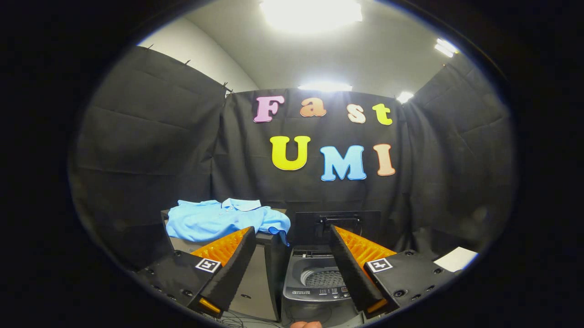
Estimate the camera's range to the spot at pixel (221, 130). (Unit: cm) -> It's roughly 111.1 cm from the lens.
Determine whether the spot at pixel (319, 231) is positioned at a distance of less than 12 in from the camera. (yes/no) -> no
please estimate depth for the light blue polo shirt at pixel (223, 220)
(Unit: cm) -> The light blue polo shirt at pixel (223, 220) sits about 33.6 cm away.
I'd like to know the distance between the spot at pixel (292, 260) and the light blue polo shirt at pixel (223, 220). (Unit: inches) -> About 11.8 in apart.
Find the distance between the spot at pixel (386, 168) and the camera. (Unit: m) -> The camera is 1.052 m from the spot at pixel (386, 168).
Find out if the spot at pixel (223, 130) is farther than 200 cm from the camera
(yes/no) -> no
